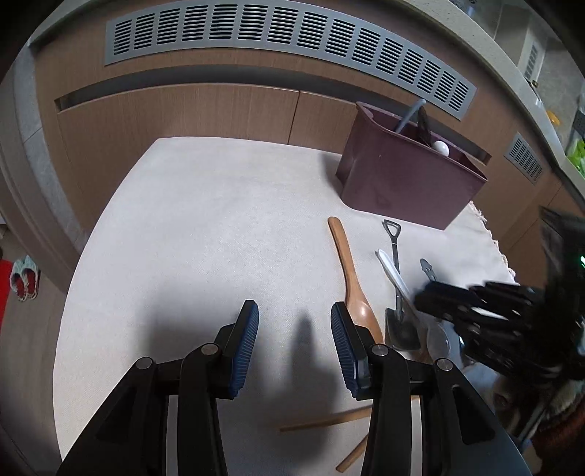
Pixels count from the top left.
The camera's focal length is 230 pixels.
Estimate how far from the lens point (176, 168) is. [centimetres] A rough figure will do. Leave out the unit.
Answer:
24
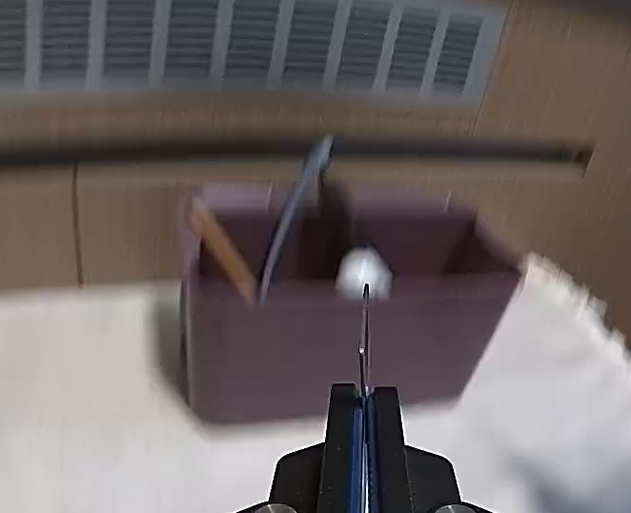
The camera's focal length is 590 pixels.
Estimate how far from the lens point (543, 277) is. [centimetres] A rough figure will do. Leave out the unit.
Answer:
51
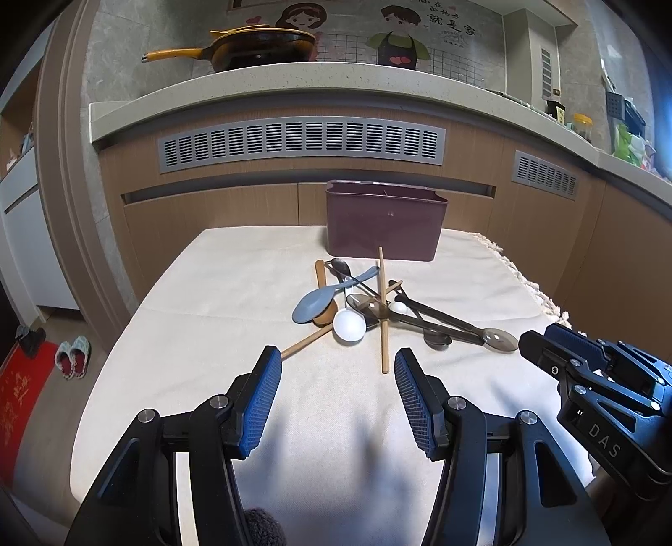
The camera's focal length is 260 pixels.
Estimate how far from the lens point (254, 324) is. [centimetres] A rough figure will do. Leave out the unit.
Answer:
28
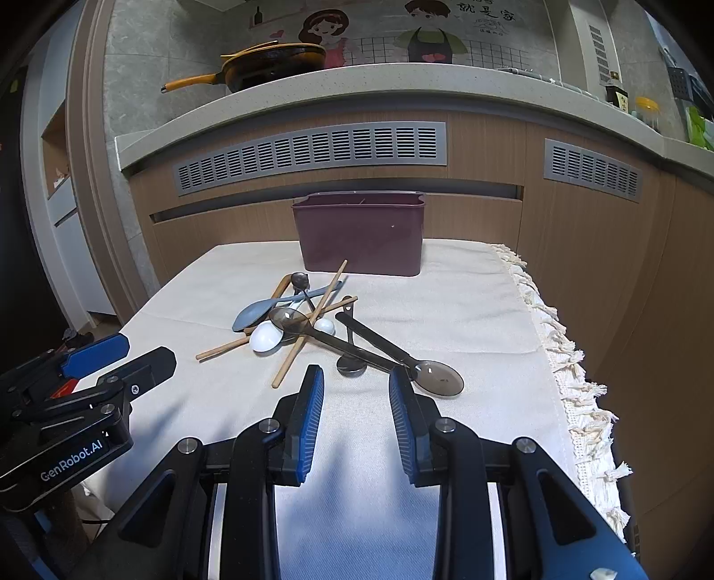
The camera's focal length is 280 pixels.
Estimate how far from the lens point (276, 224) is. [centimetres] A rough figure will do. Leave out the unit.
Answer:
54
